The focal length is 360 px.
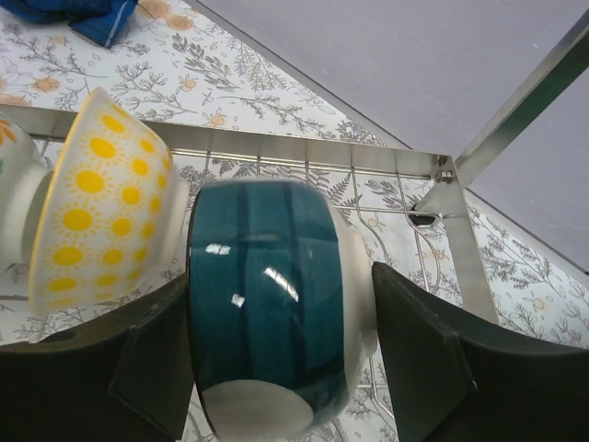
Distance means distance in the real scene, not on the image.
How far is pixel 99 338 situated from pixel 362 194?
0.957ft

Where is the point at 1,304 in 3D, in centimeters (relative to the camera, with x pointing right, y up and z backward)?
(-20.2, -5.4, -24.6)

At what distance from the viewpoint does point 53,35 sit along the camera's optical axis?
0.379 meters

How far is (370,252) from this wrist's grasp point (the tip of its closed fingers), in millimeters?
174

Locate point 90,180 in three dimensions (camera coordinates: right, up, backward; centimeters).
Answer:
(-8.3, 1.8, -14.6)

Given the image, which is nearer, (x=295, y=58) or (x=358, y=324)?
(x=358, y=324)

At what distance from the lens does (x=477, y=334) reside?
0.249 feet

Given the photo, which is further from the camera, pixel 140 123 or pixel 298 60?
pixel 298 60

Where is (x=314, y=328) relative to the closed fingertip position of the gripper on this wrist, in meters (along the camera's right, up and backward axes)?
(0.007, -0.013, 0.036)

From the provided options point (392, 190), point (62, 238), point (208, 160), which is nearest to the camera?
point (62, 238)

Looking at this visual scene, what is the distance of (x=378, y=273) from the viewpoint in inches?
5.30

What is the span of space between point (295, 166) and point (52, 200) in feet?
0.608

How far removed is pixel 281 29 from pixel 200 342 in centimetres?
39.8

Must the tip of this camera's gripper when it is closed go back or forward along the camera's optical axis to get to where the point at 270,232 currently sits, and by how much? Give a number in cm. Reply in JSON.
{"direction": "back", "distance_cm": 3.4}

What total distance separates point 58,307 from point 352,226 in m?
0.226

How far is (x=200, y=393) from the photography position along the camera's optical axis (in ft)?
0.384

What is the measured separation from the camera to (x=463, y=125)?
348 millimetres

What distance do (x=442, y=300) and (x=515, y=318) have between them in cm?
25.4

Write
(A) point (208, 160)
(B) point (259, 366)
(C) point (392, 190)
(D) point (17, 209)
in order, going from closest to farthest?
(B) point (259, 366)
(D) point (17, 209)
(A) point (208, 160)
(C) point (392, 190)

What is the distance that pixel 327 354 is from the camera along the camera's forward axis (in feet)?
0.382

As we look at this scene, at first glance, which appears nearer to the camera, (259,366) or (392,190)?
(259,366)

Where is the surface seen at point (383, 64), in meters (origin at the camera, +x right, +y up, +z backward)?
(0.089, 0.161, -0.361)

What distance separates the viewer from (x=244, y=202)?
0.407 feet

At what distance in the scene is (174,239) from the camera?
7.31 inches

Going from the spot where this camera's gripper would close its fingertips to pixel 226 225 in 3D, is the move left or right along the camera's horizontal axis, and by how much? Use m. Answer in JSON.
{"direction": "left", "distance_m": 0.020}

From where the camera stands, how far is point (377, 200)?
1.113 feet

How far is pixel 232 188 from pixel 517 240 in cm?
31.9
